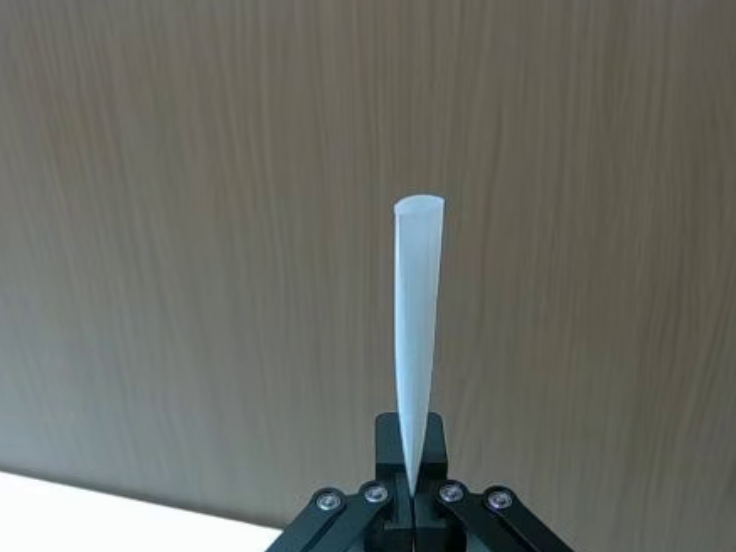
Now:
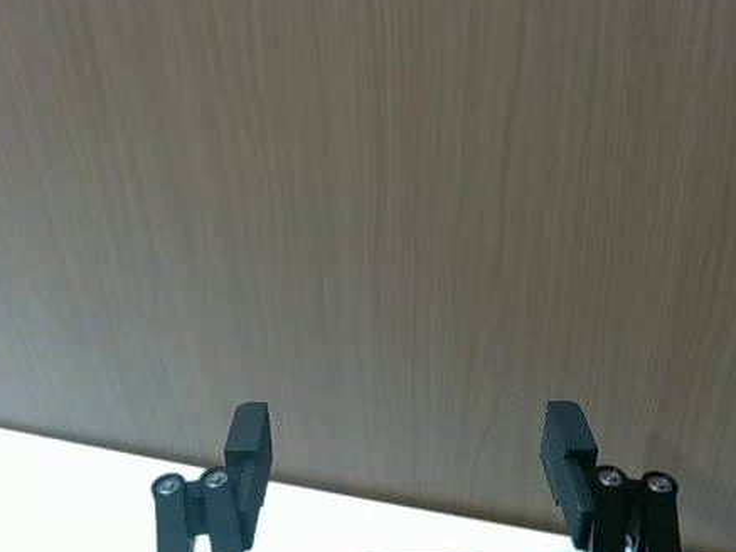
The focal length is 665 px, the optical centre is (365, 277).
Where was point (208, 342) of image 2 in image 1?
[212, 392]
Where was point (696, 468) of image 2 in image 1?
[665, 513]
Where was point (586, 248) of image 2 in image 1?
[561, 311]
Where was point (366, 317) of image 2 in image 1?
[361, 371]
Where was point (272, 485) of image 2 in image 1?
[269, 529]
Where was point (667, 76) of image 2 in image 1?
[628, 165]
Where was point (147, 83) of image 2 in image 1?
[166, 159]
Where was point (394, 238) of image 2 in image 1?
[388, 300]
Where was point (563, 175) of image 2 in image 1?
[539, 248]
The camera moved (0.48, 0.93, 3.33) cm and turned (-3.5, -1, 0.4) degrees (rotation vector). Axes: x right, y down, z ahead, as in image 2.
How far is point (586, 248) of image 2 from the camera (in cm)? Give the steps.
Match in image 1: (561, 311)
Lens distortion: small
With the camera's turn undone = (561, 311) rotated by (3.5, 1, -0.4) degrees = (574, 269)
Parallax in y = 269 - 248 = 21 px
Pixels from centre = 269 - 277 = -8 px
Depth = (focal length × move down - pixels from centre × move ahead) / parallax = (665 × 0.93 - (-8) × 3.33) / 21 = (618.45 - (-26.64)) / 21 = 645.09 / 21 = 30.7 cm
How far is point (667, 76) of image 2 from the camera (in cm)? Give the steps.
Match in image 1: (628, 165)
Lens distortion: small
With the camera's turn undone = (628, 165) rotated by (3.5, 1, -0.4) degrees = (644, 120)
Parallax in y = 120 - 76 = 44 px
Pixels from centre = 120 - 277 = -157 px
Depth = (focal length × move down - pixels from centre × move ahead) / parallax = (665 × 0.93 - (-157) × 3.33) / 44 = (618.45 - (-522.81)) / 44 = 1141.26 / 44 = 25.9 cm
